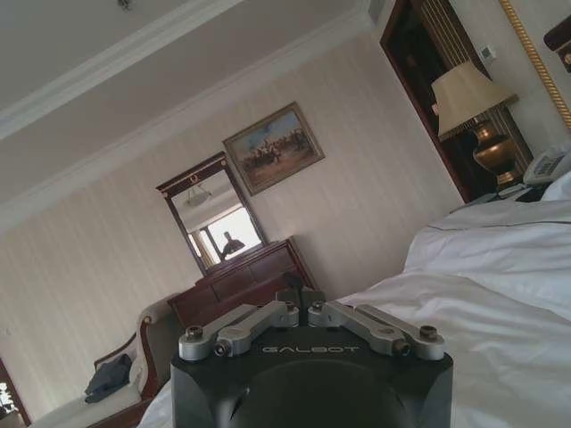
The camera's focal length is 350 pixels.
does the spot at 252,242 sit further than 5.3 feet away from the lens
Yes.
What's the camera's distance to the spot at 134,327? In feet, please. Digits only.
11.3
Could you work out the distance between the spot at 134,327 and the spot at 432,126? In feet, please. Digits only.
11.2
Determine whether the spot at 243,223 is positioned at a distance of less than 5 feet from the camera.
No.
